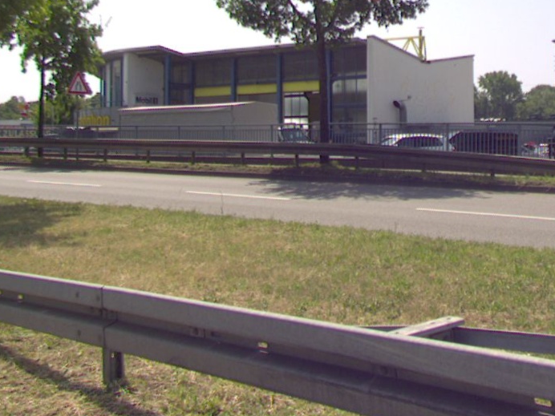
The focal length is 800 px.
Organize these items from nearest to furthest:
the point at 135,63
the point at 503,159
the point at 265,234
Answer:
1. the point at 265,234
2. the point at 503,159
3. the point at 135,63

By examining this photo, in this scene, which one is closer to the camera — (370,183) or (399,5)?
(370,183)

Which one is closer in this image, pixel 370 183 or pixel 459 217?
pixel 459 217

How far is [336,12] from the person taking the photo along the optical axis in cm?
1953

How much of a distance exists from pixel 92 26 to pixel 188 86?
15.4 m

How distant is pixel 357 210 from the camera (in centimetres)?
1330

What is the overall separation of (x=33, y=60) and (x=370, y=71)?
1503cm

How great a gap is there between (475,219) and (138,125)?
819 inches

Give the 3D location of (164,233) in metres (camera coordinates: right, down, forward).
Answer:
(-1.33, 0.28, 10.14)

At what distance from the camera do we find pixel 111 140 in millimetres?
30696

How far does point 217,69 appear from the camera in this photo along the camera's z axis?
4341 cm

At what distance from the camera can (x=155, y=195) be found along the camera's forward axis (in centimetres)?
1727

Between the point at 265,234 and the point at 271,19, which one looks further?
the point at 271,19

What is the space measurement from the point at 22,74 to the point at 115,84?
16666 mm

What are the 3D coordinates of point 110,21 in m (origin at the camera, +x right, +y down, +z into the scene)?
(-5.97, -6.63, 29.74)

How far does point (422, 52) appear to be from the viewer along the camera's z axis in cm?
4061

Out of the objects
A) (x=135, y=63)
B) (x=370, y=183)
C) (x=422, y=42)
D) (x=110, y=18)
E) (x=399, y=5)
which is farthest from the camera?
(x=135, y=63)

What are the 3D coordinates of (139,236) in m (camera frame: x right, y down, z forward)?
(-1.60, 0.31, 10.04)

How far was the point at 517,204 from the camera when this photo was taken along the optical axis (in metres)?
13.4

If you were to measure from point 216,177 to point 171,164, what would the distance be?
6607 mm

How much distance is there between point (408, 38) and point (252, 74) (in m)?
8.33

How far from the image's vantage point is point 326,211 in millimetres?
13566

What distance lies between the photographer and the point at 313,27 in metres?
20.3
